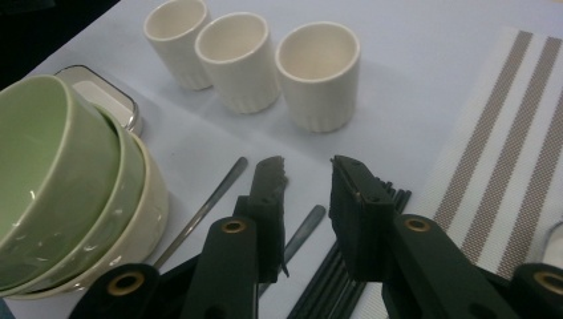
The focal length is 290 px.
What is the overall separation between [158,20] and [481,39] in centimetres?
31.0

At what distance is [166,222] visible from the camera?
9.42 inches

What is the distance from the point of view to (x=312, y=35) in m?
0.228

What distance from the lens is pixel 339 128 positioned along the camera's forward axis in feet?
0.833

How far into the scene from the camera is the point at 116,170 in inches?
6.34

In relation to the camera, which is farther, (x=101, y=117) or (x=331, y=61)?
(x=331, y=61)

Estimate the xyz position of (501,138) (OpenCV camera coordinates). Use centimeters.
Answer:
(17.1, -1.6, 22.3)

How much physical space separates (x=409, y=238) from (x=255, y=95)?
0.690 ft

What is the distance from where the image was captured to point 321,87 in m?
0.200

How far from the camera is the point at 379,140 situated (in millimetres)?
242

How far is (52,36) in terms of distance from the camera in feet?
1.433

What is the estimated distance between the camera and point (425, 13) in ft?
0.996

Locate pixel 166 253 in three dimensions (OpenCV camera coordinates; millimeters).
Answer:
(-90, 73, 226)

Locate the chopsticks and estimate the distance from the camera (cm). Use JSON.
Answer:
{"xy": [339, 285], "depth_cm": 19.1}

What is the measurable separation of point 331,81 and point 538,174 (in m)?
0.164

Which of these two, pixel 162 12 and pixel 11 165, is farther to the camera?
pixel 162 12

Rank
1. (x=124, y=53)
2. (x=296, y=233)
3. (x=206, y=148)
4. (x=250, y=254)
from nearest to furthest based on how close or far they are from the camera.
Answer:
(x=250, y=254) < (x=296, y=233) < (x=206, y=148) < (x=124, y=53)

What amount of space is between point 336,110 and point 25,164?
0.229 meters
